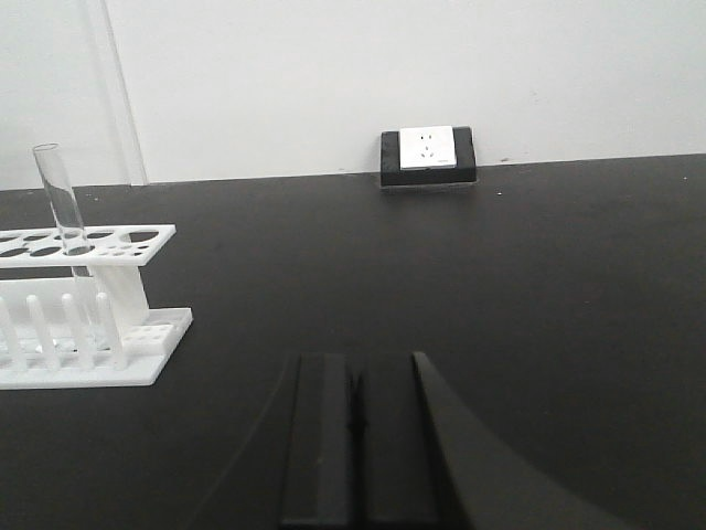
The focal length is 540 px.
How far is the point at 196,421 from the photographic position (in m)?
0.358

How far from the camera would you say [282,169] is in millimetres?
942

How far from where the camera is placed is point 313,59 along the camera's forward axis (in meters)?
0.859

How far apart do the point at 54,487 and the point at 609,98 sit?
864 mm

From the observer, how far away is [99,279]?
0.430 m

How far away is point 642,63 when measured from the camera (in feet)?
2.713

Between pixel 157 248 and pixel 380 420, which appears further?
pixel 157 248

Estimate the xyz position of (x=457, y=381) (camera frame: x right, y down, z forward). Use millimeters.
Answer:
(72, 93, 377)

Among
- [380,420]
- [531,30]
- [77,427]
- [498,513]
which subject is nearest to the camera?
[498,513]

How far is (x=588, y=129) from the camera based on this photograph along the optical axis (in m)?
0.876

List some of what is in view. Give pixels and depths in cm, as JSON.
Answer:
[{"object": "rack", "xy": [111, 237], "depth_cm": 44.6}, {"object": "tube", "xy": [61, 210], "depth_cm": 41.0}]

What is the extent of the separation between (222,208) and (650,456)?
578 mm

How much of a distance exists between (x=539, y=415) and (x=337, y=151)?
0.653 metres

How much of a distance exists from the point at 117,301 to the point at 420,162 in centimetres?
49.8

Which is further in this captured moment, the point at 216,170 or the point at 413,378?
the point at 216,170

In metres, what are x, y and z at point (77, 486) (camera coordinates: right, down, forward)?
(-0.157, 0.137, 0.314)

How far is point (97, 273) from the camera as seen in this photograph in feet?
1.403

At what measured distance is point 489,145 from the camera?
2.945ft
